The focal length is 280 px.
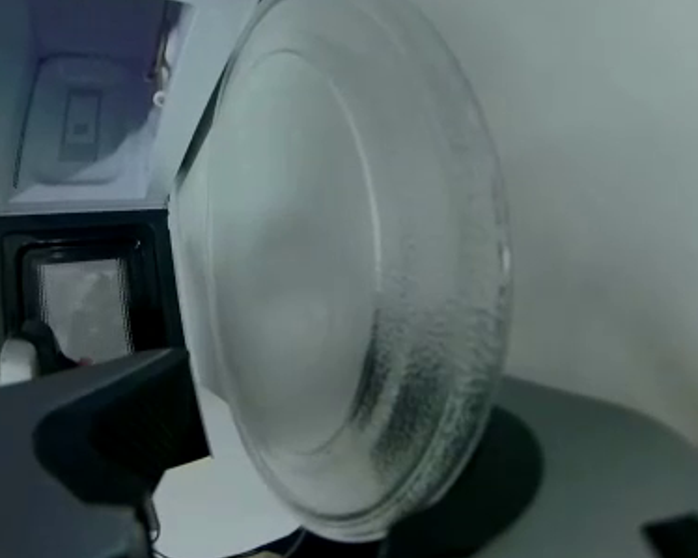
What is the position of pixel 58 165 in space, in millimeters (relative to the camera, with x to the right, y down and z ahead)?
(-374, -133, 223)

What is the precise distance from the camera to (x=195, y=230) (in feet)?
0.864

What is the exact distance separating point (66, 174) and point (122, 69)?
20.6cm

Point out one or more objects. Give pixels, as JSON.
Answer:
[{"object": "plate", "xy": [342, 280]}]

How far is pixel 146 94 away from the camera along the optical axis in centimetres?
28.4

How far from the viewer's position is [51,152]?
21.4cm

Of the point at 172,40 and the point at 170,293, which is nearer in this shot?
the point at 172,40

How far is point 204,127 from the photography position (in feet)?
0.711

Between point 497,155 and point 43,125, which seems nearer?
point 497,155

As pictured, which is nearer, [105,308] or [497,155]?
[497,155]

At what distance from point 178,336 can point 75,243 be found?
0.179m

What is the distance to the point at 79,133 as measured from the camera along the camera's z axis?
0.245m

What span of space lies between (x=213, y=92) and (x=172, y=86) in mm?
41

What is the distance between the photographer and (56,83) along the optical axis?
20.6 cm

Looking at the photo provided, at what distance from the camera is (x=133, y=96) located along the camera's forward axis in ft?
0.924

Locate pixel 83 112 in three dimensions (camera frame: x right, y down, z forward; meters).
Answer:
(-0.386, -0.234, 0.247)

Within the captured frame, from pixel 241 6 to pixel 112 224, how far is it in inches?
12.22

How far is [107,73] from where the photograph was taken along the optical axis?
25.6 centimetres
